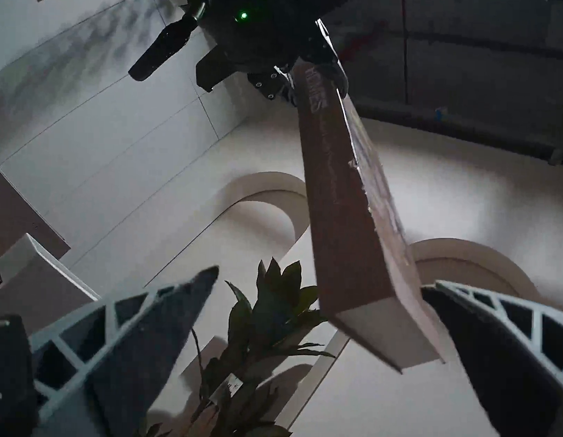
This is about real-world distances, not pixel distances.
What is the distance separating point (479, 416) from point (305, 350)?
794mm

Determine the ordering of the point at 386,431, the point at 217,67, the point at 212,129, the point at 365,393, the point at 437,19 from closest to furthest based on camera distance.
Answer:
the point at 217,67, the point at 386,431, the point at 365,393, the point at 212,129, the point at 437,19

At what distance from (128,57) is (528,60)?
356.5cm

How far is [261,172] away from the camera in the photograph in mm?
2433

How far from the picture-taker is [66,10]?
168.4 cm

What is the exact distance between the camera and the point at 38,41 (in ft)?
5.413

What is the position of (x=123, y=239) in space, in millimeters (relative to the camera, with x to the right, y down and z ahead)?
(-1061, 149, 2326)

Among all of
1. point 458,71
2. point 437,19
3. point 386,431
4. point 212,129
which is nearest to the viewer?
point 386,431

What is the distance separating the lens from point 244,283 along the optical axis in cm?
207.1

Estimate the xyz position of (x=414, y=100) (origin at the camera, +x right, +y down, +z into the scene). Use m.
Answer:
(1.704, -1.516, 4.098)

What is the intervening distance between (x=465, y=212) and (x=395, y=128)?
92.4 centimetres

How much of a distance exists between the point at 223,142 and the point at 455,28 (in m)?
2.718

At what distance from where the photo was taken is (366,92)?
456.3 cm

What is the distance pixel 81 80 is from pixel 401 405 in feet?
7.806

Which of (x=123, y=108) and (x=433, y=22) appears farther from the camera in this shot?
(x=433, y=22)

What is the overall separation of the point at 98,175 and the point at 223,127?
1023 millimetres

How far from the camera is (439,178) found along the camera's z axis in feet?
6.401

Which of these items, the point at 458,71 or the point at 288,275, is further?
the point at 458,71

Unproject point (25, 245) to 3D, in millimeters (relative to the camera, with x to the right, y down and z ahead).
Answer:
(-182, 21, 235)

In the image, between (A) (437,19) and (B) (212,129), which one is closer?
(B) (212,129)

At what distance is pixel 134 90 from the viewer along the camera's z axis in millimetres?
2153

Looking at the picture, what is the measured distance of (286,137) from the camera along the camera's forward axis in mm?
2639

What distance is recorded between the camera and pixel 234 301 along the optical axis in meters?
1.986
